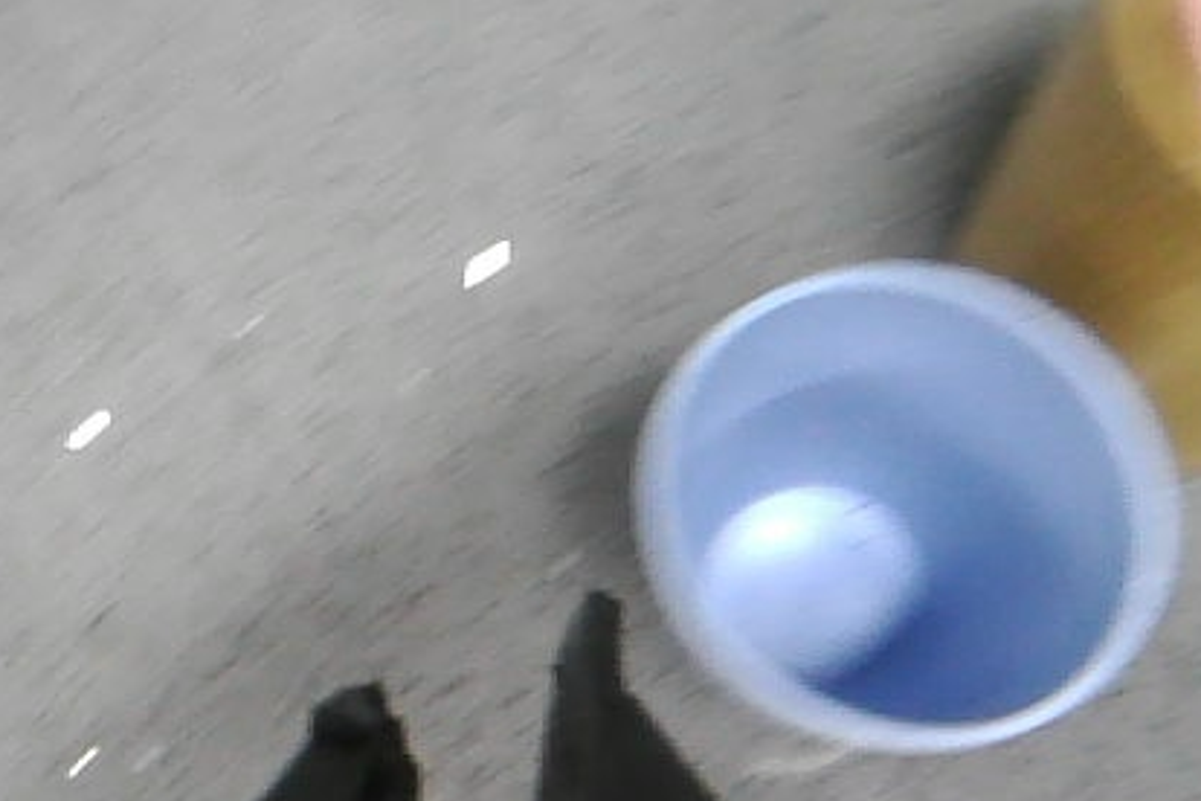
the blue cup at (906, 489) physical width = 8.1 centimetres
